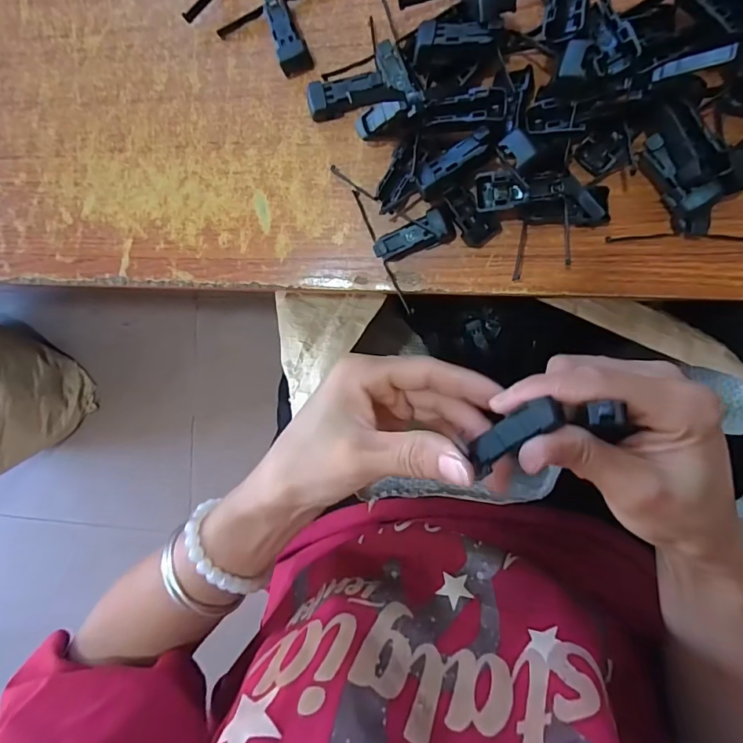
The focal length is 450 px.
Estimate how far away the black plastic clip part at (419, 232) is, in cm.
27.5
